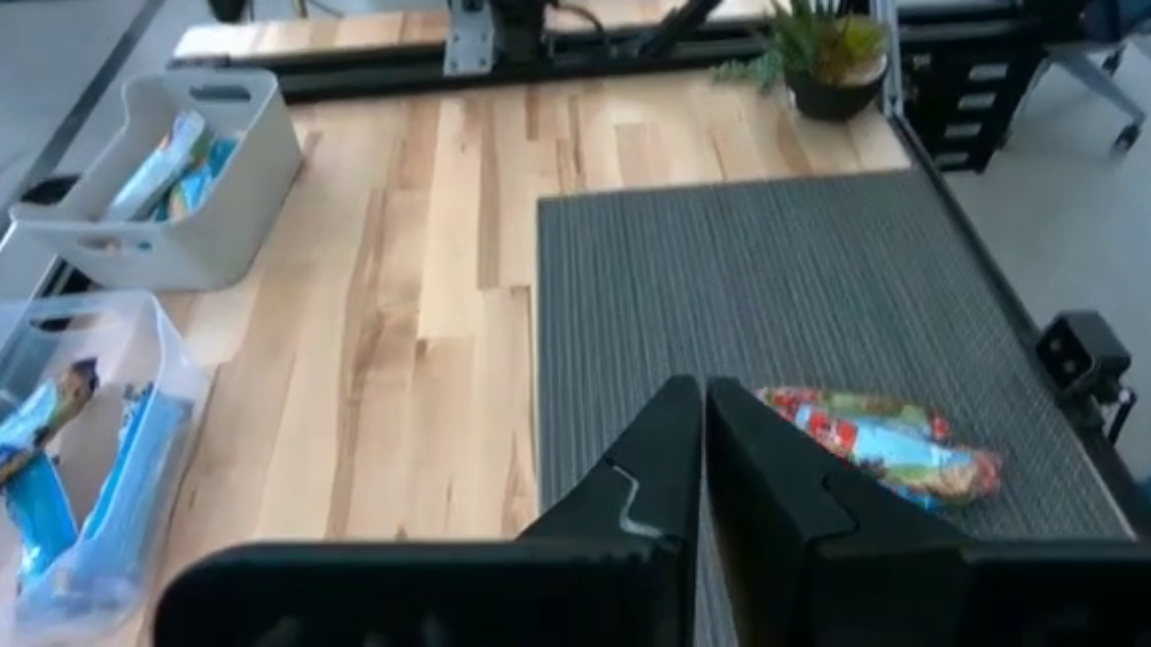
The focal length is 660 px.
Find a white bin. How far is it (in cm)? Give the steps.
Position in the image: (194, 252)
Opposite edges: (94, 279), (275, 78)
Apparent size = sqrt((275 - 94)**2 + (279 - 78)**2) = 270 px
Real size ~ 22.0 cm
Distance from the camera = focal length * real size / apparent size = 660 * 22.0 / 270 = 53.8 cm
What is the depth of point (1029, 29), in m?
0.72
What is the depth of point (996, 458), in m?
0.40
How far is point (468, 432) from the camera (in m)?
0.44
